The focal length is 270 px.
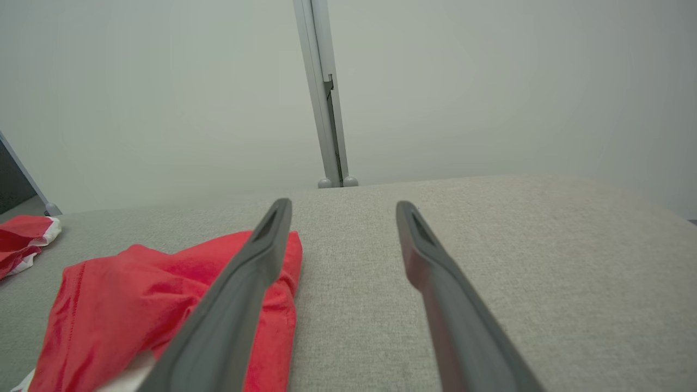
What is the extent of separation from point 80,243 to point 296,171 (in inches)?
17.63

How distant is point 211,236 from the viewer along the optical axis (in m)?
0.324

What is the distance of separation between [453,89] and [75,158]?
3.491 ft

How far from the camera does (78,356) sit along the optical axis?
0.555 ft

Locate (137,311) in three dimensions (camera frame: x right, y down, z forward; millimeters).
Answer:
(-131, 74, 162)

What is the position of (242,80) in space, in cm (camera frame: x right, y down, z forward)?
(-24.4, -26.1, 61.6)

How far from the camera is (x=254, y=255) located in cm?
7.7

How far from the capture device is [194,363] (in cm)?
5.0

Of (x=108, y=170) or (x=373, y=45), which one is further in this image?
(x=108, y=170)

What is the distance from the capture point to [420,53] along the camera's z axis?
21.75 inches

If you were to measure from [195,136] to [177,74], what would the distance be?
0.492 ft

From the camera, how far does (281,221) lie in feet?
0.302

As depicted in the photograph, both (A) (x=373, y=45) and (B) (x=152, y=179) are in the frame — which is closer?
(A) (x=373, y=45)

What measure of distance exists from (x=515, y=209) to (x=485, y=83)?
0.379 m

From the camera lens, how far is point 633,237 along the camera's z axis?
24.3 centimetres

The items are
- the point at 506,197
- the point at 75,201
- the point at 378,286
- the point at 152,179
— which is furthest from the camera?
the point at 75,201

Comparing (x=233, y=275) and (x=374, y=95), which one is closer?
(x=233, y=275)

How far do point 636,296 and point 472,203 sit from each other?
16.4 centimetres

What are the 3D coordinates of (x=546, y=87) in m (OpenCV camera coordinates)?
(0.421, -0.222, 0.551)

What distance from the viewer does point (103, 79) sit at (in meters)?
0.641

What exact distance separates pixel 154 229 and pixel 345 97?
17.82 inches

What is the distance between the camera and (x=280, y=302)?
0.184 metres

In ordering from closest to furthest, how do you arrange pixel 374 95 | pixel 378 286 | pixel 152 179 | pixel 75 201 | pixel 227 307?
pixel 227 307
pixel 378 286
pixel 374 95
pixel 152 179
pixel 75 201
